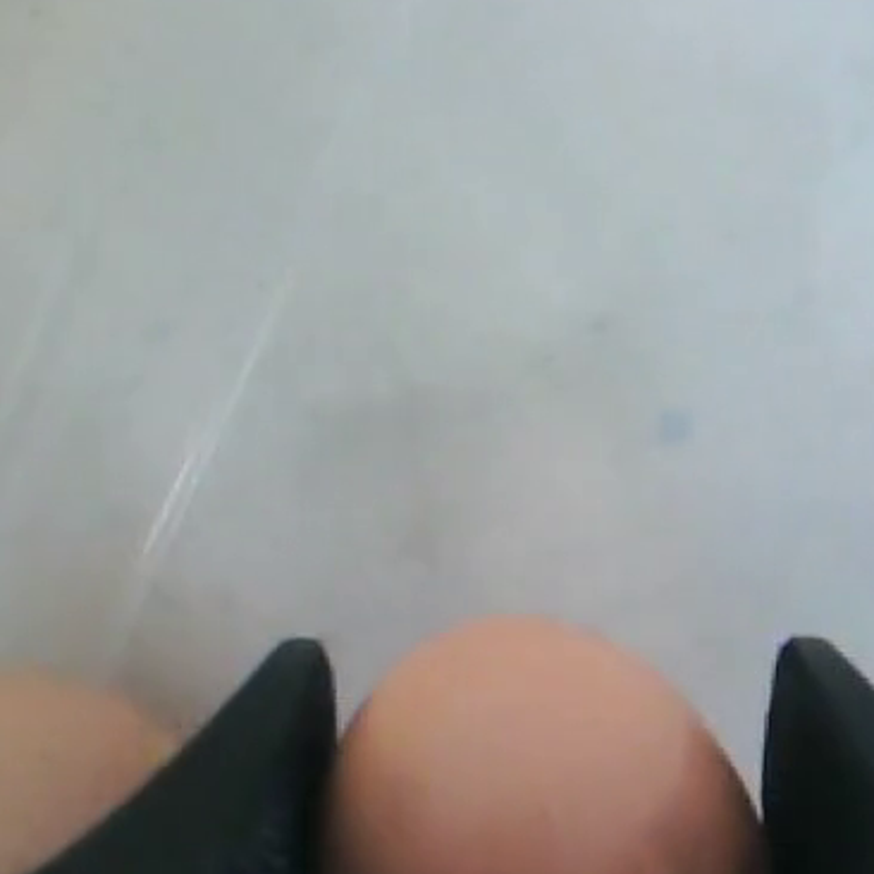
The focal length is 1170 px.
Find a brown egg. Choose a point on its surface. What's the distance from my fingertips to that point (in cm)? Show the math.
Where the fingertips would meet: pixel (554, 724), depth ≈ 12.0 cm
Brown egg: pixel (545, 853), depth ≈ 10.1 cm
Forward = object depth - fingertip depth = 10.1 - 12.0 = -1.9 cm
Right of the fingertips ≈ -0.1 cm
Down from the fingertips ≈ 0.6 cm
Distance = sqrt(forward^2 + right^2 + down^2) = sqrt((-1.9)^2 + (-0.1)^2 + 0.6^2) = 2.0 cm
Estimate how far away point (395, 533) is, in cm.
15.1
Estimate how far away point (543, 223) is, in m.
0.141
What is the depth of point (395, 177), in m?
0.141
